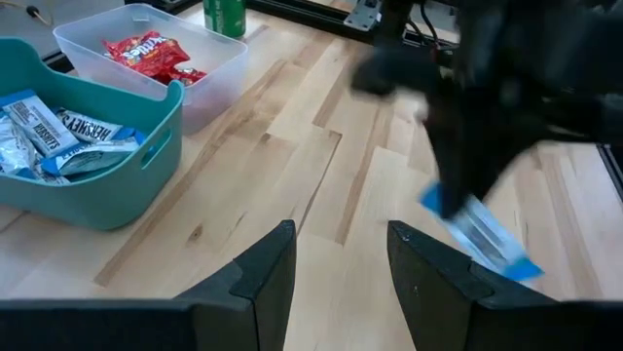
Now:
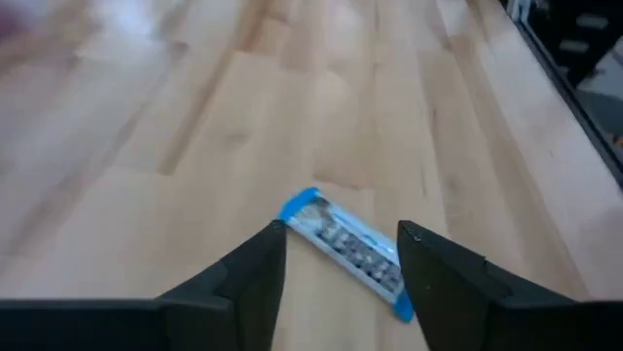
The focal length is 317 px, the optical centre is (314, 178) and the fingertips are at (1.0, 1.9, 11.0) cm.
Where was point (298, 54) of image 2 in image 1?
[421, 155]
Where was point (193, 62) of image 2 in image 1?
[345, 150]
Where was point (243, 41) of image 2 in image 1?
[380, 137]
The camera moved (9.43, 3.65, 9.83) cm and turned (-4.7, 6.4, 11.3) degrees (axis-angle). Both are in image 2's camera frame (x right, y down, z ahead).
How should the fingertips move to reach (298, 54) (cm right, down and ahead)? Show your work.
Match in image 1: (421, 155)
Lens distortion: small
Corrected for the turn = (421, 155) rotated by (4.7, -6.4, -11.3) degrees = (375, 113)
Disparity in x = 375 - 298 = 77 px
Pixels from centre = 375 - 314 = 61 px
Depth = (focal length * move right - pixels from centre * move ahead) / disparity = (317 * 9.43 - 61 * 9.83) / 77 = (2989.31 - 599.63) / 77 = 2389.68 / 77 = 31.0 cm
Right of the camera = (x - centre x) * depth / focal length = (298 - 314) * 31.0 / 317 = -1.6 cm
Down from the camera = (y - centre y) * depth / focal length = (54 - 178) * 31.0 / 317 = -12.1 cm
From the fingertips = (right, down, depth) - fingertips = (-1.6, -12.1, 31.0) - (1.0, 1.9, 11.0) = (-2.6, -14.0, 20.0) cm
Between the fingers? no
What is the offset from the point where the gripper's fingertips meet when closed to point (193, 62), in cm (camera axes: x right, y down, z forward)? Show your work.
Match in image 1: (345, 150)
Lens distortion: small
Corrected for the turn = (345, 150) rotated by (4.7, -6.4, -11.3) degrees = (301, 122)
Disparity in x = 301 - 193 = 108 px
Pixels from centre = 301 - 314 = -13 px
Depth = (focal length * move right - pixels from centre * move ahead) / disparity = (317 * 9.43 - (-13) * 9.83) / 108 = (2989.31 - (-127.79)) / 108 = 3117.1 / 108 = 28.9 cm
Right of the camera ~ -11.2 cm
Down from the camera ~ -10.6 cm
From the fingertips = (right, down, depth) - fingertips = (-11.2, -10.6, 28.9) - (1.0, 1.9, 11.0) = (-12.2, -12.5, 17.9) cm
Between the fingers? no
